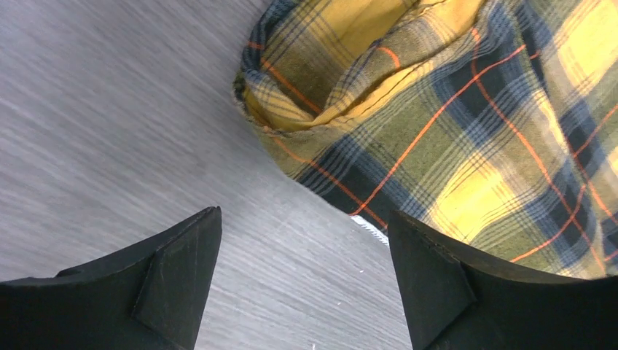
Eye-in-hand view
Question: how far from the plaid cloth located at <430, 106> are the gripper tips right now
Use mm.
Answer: 99 mm

